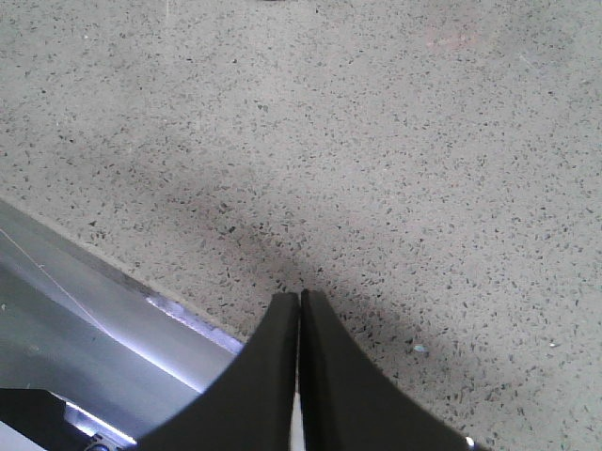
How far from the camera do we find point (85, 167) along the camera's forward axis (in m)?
0.234

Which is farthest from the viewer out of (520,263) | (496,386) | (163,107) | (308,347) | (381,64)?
(381,64)

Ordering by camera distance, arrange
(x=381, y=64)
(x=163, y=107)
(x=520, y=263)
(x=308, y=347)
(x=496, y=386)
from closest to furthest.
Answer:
(x=308, y=347)
(x=496, y=386)
(x=520, y=263)
(x=163, y=107)
(x=381, y=64)

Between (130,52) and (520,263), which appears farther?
(130,52)

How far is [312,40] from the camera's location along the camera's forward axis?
0.298m

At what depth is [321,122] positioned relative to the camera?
264 millimetres

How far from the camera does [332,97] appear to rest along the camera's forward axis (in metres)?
0.275

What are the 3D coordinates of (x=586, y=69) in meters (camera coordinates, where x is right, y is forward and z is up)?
(0.192, 0.310, 0.097)

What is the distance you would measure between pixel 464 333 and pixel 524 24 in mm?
236

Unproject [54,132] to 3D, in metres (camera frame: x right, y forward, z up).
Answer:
(-0.127, 0.243, 0.043)

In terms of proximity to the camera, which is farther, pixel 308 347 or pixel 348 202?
pixel 348 202

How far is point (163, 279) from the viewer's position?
209 mm

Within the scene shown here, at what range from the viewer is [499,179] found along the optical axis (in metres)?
0.255

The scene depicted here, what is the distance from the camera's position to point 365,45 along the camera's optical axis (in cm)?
30.0

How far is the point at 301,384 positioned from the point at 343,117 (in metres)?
0.200

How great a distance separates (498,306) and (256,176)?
13.3 centimetres

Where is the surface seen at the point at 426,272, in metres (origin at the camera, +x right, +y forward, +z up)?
(0.061, 0.222, -0.028)

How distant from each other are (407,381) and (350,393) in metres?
0.142

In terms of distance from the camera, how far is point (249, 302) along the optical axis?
0.681 ft

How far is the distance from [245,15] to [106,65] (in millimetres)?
94

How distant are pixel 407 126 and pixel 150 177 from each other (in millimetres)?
146

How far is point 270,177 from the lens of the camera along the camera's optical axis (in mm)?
241

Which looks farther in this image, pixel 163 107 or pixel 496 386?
pixel 163 107
